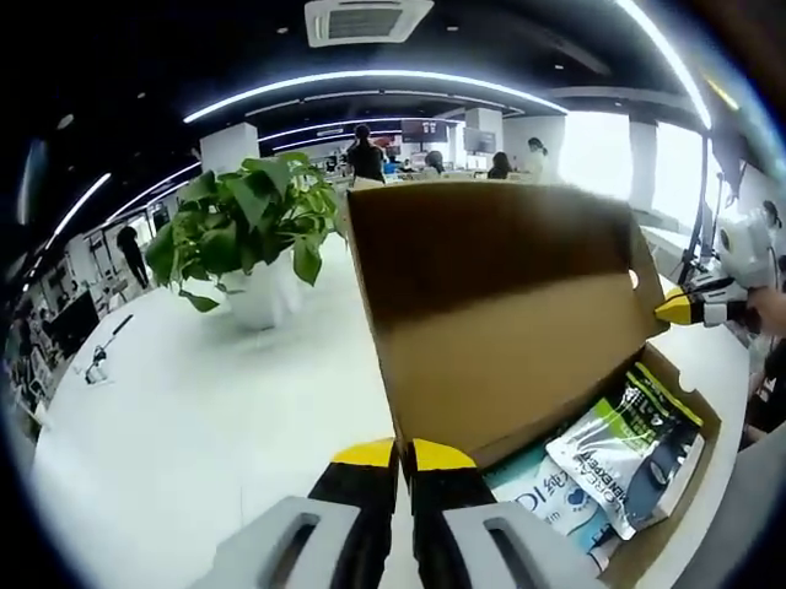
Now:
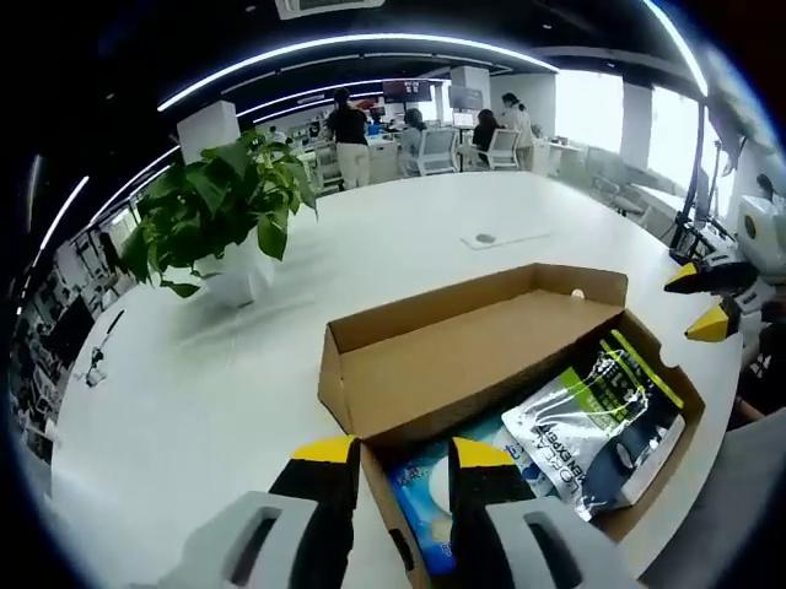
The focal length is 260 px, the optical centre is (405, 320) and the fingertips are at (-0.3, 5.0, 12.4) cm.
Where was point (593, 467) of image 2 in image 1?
[631, 486]
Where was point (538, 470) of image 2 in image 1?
[583, 495]
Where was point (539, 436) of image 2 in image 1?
[581, 463]
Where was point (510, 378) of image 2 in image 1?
[549, 415]
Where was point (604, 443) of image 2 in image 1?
[639, 463]
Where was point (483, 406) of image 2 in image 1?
[527, 440]
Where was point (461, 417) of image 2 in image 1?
[507, 452]
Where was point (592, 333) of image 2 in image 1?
[619, 367]
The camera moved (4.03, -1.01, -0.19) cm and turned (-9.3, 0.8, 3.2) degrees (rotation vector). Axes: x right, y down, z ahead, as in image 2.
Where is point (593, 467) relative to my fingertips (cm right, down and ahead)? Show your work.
In image 1: (631, 486)
Lens distortion: too large to triangulate
Depth ~ 13.2 cm
Right of the camera ~ 14.0 cm
Down from the camera ~ 11.0 cm
From the fingertips = (right, down, depth) - fingertips = (14.0, 11.0, 13.2) - (-0.3, 5.0, 12.4) = (14.3, 6.0, 0.8) cm
Would the fingertips close on that exact spot? no
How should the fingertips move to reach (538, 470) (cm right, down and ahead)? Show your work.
In image 1: (583, 495)
Lens distortion: too large to triangulate
Depth ~ 15.6 cm
Right of the camera ~ 10.2 cm
Down from the camera ~ 11.5 cm
From the fingertips = (right, down, depth) - fingertips = (10.2, 11.5, 15.6) - (-0.3, 5.0, 12.4) = (10.5, 6.5, 3.2) cm
Would the fingertips close on that exact spot? no
